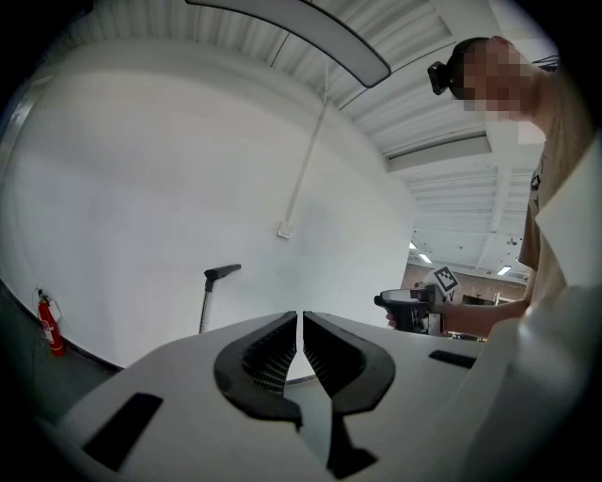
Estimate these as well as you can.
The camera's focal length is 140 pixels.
The distance from the camera to the nozzle at x=223, y=272 is 0.563 m.
Of the spot at x=269, y=204 and the spot at x=384, y=267, the more distant from the viewpoint is the spot at x=384, y=267.
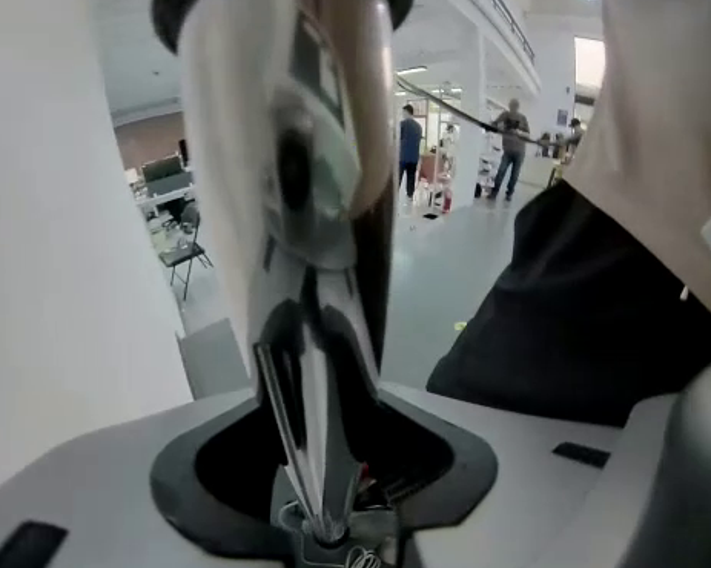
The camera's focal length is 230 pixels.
The distance from the camera to the spot at x=185, y=303 is 1.722 m.
Of the spot at x=117, y=261 and the spot at x=489, y=188, the more distant from the viewpoint is the spot at x=489, y=188.
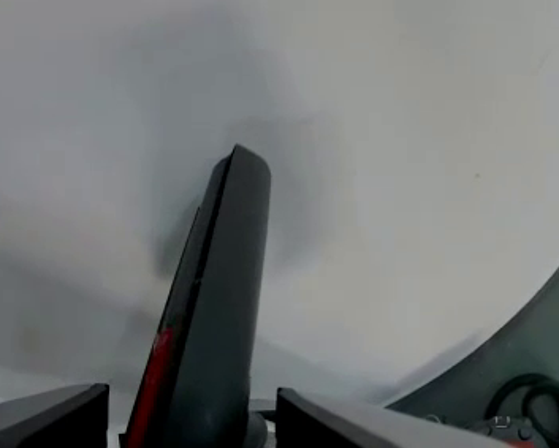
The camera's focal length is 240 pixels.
The distance from the camera to the spot at x=347, y=219 is 0.193 m.
Of the spot at x=388, y=102 and the spot at x=216, y=432, the more distant from the viewpoint is the spot at x=388, y=102.
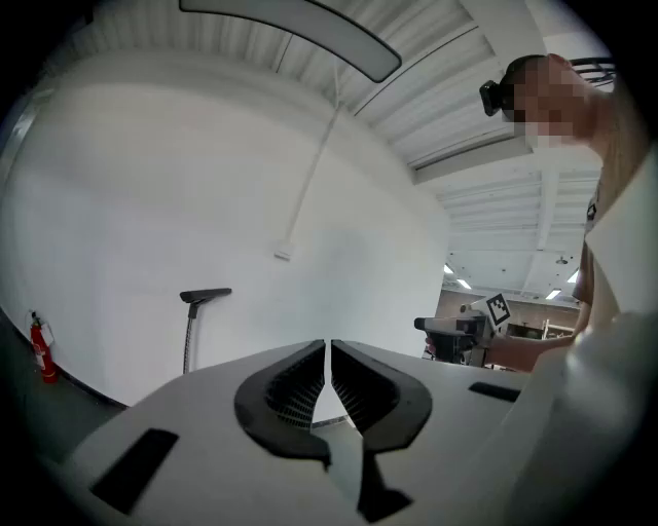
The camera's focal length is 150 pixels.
The distance from the camera to the nozzle at x=207, y=295 is 0.511 m.
Of the spot at x=359, y=143 and the spot at x=219, y=354, the more distant from the viewpoint is the spot at x=359, y=143.
